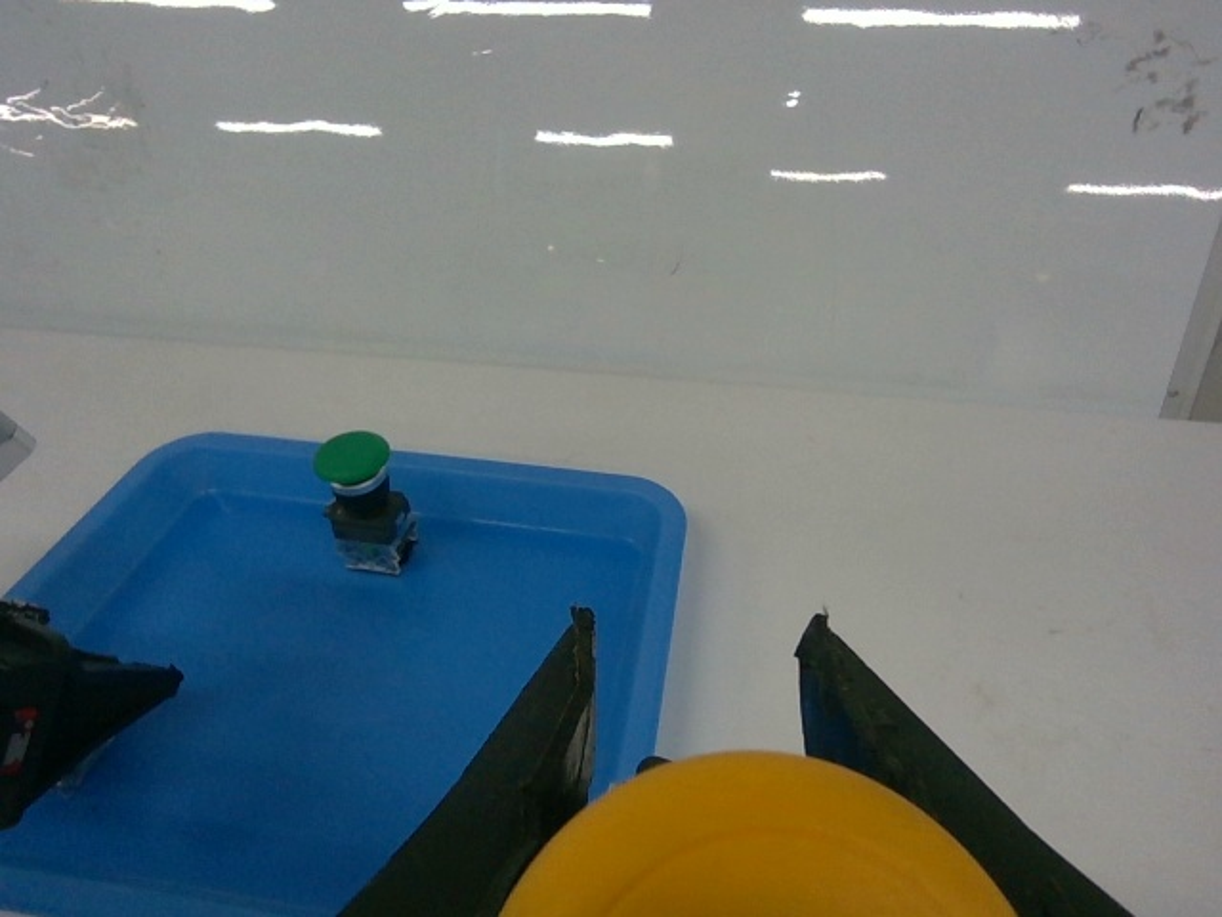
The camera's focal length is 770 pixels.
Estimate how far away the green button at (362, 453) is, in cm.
36.5
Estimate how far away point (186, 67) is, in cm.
54.8
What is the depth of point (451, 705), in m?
0.36
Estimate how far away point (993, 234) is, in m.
0.52
